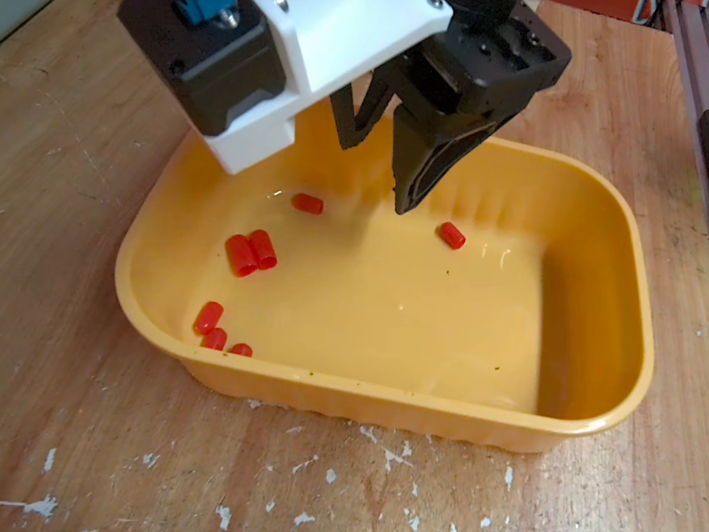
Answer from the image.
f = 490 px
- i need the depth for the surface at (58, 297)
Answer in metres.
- The depth is 0.294 m.
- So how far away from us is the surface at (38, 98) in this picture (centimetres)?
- I'd estimate 38.7 cm.
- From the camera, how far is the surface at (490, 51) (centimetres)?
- Estimated at 18.5 cm.
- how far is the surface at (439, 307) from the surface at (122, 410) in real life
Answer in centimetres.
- Best guess: 17.5 cm.
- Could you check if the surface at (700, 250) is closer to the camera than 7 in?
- nope
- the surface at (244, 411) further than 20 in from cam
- nope
